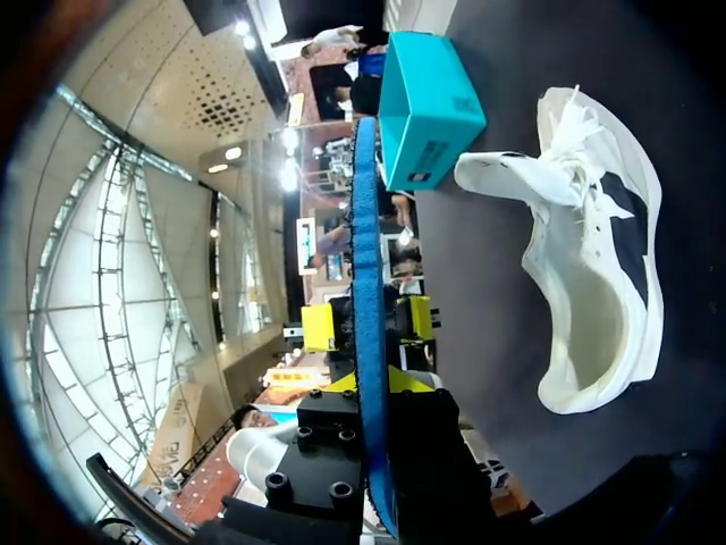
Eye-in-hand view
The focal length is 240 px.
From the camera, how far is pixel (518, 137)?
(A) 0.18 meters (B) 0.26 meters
(B)
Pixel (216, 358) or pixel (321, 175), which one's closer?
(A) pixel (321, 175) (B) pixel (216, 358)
(B)
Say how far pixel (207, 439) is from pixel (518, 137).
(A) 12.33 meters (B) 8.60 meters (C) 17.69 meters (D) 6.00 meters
(D)
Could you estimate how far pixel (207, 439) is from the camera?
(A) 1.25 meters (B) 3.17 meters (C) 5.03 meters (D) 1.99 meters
(B)
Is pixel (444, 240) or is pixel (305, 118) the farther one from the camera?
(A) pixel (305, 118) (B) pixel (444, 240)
(A)
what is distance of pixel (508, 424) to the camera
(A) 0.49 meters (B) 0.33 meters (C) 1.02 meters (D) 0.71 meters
(B)
